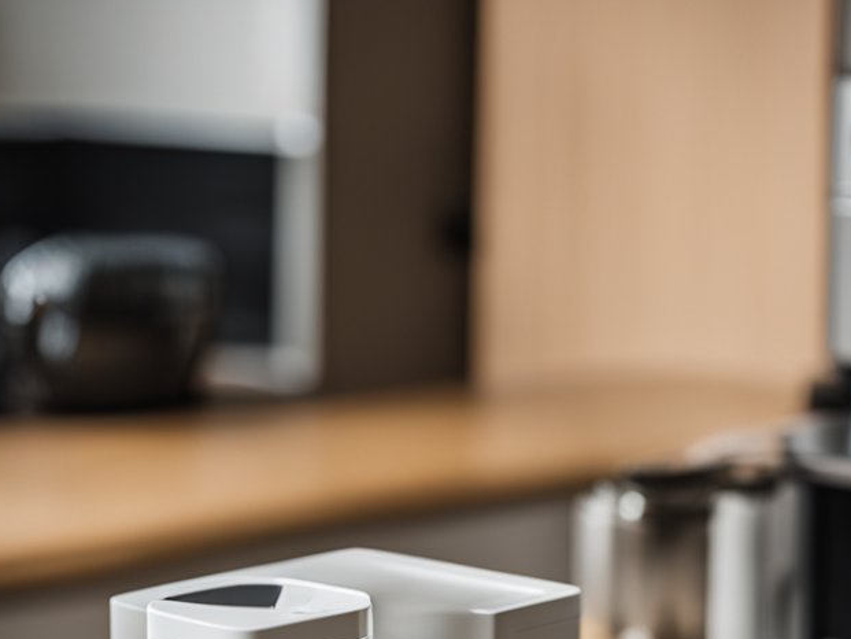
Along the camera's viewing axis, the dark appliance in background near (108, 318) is 349cm out.
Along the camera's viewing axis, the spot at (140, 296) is 347cm out.
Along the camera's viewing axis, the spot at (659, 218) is 372cm out.
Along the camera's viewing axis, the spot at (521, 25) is 378cm out.
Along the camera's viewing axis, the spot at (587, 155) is 377cm out.
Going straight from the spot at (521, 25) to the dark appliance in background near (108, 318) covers 60cm.
